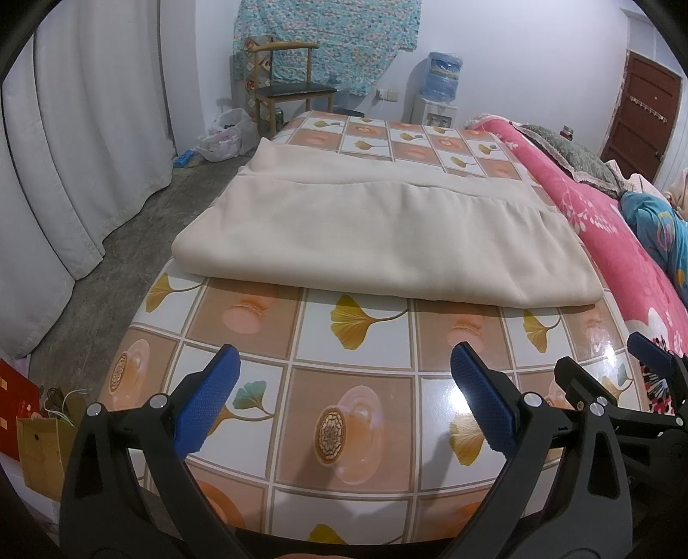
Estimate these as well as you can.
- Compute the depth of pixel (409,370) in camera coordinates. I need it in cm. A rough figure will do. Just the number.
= 21
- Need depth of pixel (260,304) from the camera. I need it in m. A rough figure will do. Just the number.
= 0.24
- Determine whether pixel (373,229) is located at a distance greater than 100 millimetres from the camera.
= yes
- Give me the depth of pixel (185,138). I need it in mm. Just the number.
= 1414
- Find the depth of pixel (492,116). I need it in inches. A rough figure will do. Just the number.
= 28
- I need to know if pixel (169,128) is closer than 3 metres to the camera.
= yes
